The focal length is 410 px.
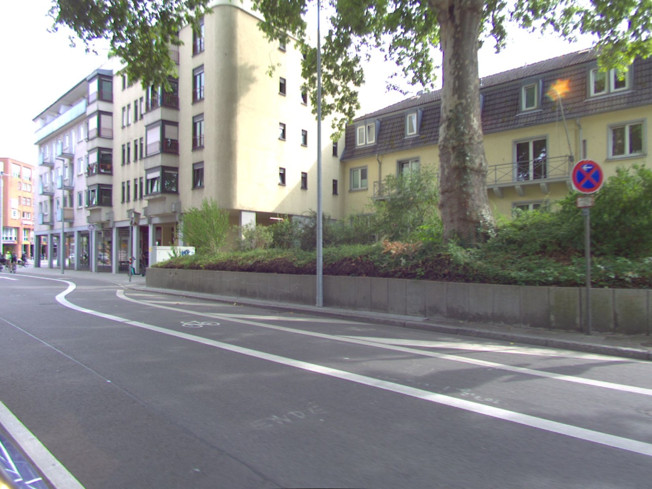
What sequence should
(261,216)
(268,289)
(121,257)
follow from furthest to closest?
(121,257) > (261,216) > (268,289)

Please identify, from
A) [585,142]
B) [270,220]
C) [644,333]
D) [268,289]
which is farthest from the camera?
[270,220]

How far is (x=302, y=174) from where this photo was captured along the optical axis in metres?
25.6

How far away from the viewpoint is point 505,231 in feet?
33.5

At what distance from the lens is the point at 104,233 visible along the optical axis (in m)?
32.3

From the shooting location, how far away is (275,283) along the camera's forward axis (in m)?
12.5

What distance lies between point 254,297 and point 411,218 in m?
6.42

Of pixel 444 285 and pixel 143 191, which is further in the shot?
pixel 143 191

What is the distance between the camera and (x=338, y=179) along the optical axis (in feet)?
93.7

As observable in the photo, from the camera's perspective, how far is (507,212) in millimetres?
11203

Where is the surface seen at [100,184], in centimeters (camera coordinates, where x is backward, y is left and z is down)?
(-2963, 1653, -427)

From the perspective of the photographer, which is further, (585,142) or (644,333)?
(585,142)

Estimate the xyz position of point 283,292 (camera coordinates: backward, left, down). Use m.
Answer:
(-12.23, 1.27, 1.42)

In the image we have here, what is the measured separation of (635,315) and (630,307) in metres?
0.16

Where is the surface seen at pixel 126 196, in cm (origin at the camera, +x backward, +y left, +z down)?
(-2857, 1406, -329)

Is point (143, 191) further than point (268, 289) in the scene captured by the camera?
Yes

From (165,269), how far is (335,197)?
46.6 feet

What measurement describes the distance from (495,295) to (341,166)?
2174 centimetres

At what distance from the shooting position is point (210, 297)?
14.1 meters

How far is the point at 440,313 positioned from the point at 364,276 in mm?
2282

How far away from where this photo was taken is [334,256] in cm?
1152

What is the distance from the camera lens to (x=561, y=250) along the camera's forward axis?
28.1ft

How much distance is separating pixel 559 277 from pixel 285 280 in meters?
7.20
